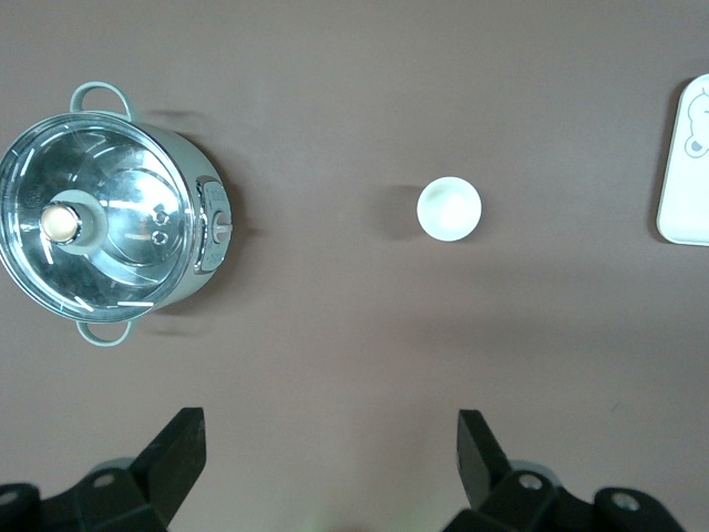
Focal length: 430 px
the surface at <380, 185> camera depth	600 mm
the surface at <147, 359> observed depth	654 mm
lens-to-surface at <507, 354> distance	628 mm
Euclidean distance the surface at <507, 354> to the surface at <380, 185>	307 mm
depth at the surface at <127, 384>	662 mm
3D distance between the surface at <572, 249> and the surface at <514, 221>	92 mm
